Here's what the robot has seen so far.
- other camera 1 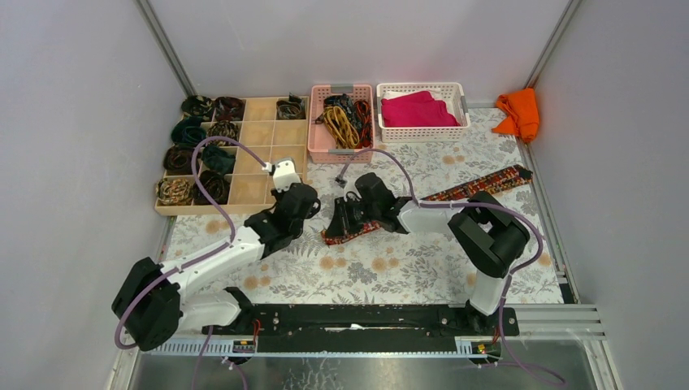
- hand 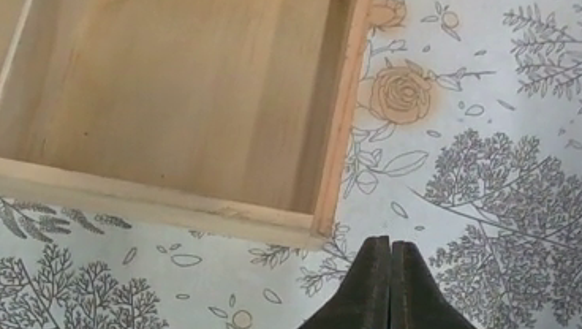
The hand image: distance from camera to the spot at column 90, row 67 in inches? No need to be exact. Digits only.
11
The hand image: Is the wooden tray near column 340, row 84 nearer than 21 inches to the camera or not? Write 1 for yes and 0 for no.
1
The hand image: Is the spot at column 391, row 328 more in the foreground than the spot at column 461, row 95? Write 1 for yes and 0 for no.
1
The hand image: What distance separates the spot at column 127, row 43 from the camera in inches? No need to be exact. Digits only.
11
